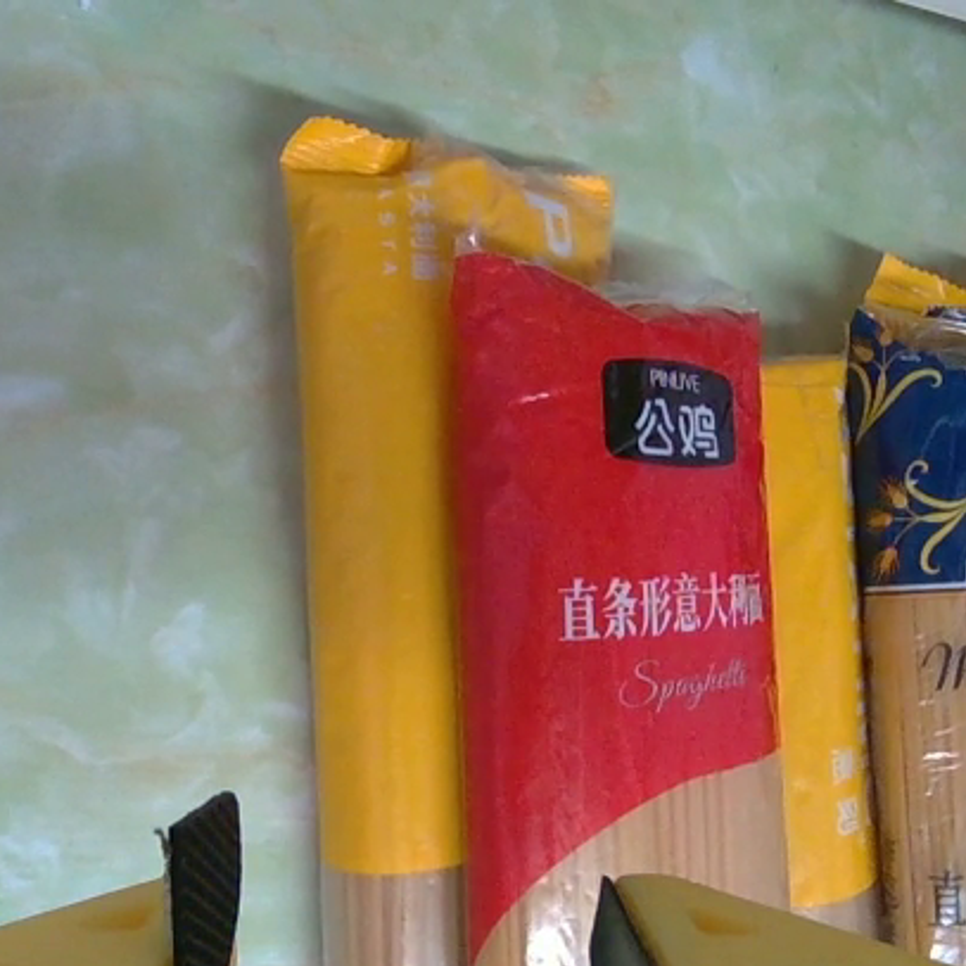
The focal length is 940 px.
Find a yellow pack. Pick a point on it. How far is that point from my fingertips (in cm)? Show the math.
Where the fingertips would meet: at (420, 860), depth: about 9.5 cm
Yellow pack: at (829, 829), depth: about 22.9 cm
Ahead = object depth - fingertip depth = 22.9 - 9.5 = 13.4 cm
Right of the fingertips: about 10.2 cm
Down from the fingertips: about 3.5 cm
Total distance = sqrt(ahead^2 + right^2 + down^2) = sqrt(13.4^2 + 10.2^2 + 3.5^2) = 17.2 cm
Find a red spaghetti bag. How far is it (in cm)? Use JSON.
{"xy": [608, 449], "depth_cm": 18.0}
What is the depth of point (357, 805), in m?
0.188
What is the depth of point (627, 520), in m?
0.181
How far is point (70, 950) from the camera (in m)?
0.072
